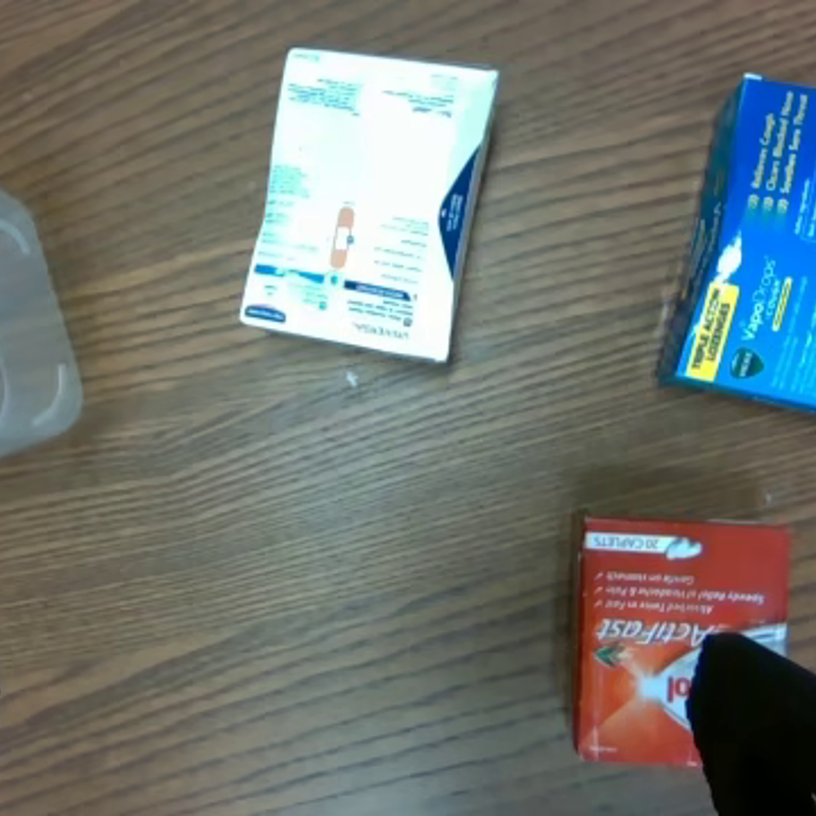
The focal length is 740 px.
Keeping the gripper fixed, does the red box near (678, 579) need to slide rightward to come in line with it? True or false?
Answer:
false
Is the red box near (678, 579) sitting left or right of the white box near (379, 139) in the photo?
Answer:
right
Should the gripper go up or down in the frame to retreat from the white box near (379, 139)?
Answer:
down
